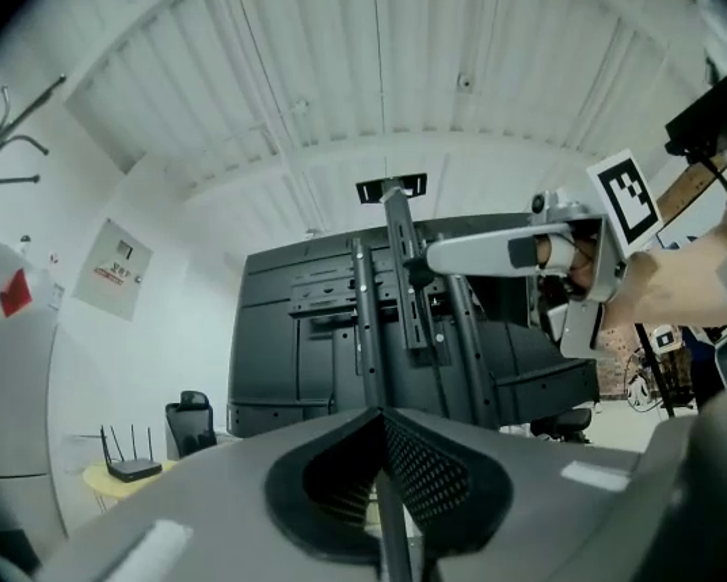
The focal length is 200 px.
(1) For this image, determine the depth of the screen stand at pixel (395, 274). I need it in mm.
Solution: 515
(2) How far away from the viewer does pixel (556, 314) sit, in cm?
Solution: 11.8
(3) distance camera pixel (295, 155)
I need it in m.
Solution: 1.504
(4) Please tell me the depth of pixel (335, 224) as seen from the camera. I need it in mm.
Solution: 2394
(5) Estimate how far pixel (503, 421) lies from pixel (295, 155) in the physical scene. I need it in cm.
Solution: 203.9
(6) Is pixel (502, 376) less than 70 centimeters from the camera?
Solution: Yes
